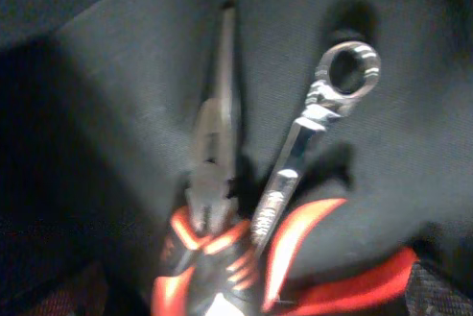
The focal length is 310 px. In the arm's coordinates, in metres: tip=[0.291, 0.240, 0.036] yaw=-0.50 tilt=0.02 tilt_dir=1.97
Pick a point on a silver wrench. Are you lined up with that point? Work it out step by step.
Silver wrench: pixel (329, 105)
Spot straight below the gripper: (256, 207)
Offset right in the picture ≈ 0.024 m
Offset up in the picture ≈ 0.045 m
Picture right, in the arm's axes = (cos(yaw), sin(yaw)) = (cos(-0.50), sin(-0.50)) = (0.878, -0.479)
Picture up, in the arm's axes = (-sin(yaw), cos(yaw)) = (0.479, 0.878)
Move = offset right × picture right + offset up × picture up = 0.024 × (0.878, -0.479) + 0.045 × (0.479, 0.878) = (0.043, 0.028) m
New position = tip + move = (0.291, 0.240) + (0.043, 0.028) = (0.334, 0.268) m
Distance to move = √(0.043² + 0.028²) = 0.051 m
Lined up (within 0.02 m)? 0.051 ≥ 0.02, so no
